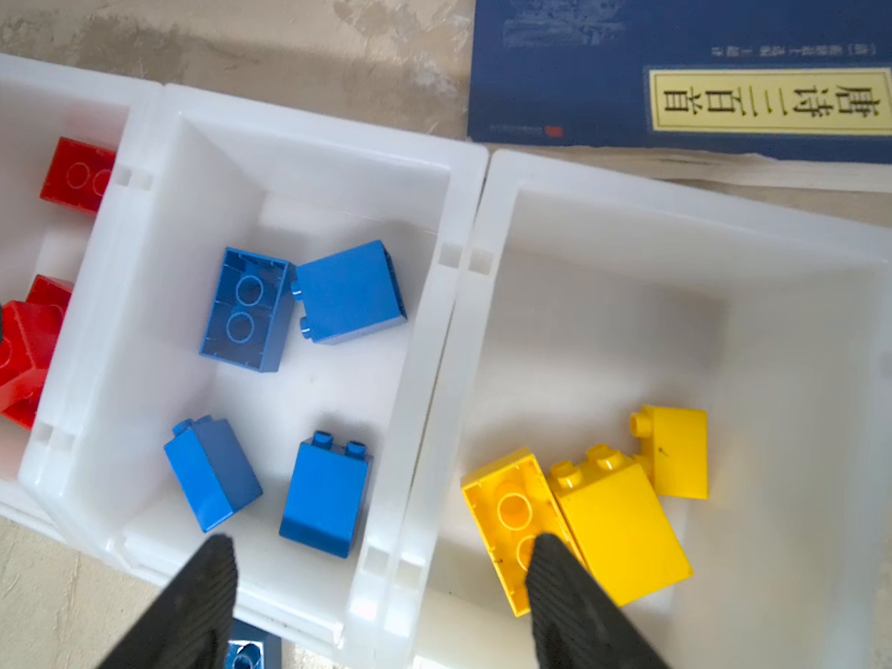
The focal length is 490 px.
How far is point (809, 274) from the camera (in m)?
0.151
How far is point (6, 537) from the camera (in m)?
0.251
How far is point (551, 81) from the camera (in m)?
0.221
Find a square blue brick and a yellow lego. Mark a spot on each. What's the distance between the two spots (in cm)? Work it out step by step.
Square blue brick: at (344, 286), depth ≈ 20.4 cm
Yellow lego: at (512, 504), depth ≈ 19.1 cm
Difference in the image plane ≈ 10.5 cm
Depth difference = 20.4 − 19.1 = 1.3 cm
Straight-line distance = √(difference in the image plane² + depth difference²) = √(10.5² + 1.3²) = 10.6 cm
